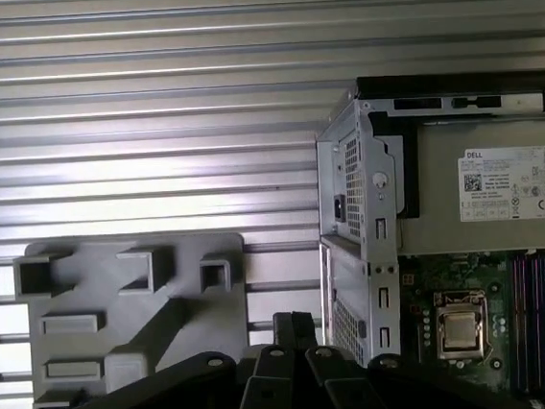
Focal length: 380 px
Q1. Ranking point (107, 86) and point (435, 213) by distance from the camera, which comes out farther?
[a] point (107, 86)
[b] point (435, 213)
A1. a

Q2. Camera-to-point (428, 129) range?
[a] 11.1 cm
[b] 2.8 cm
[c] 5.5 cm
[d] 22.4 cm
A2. d

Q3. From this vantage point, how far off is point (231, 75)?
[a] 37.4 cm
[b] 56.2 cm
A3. a

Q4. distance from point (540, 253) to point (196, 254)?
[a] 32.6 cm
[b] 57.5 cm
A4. a

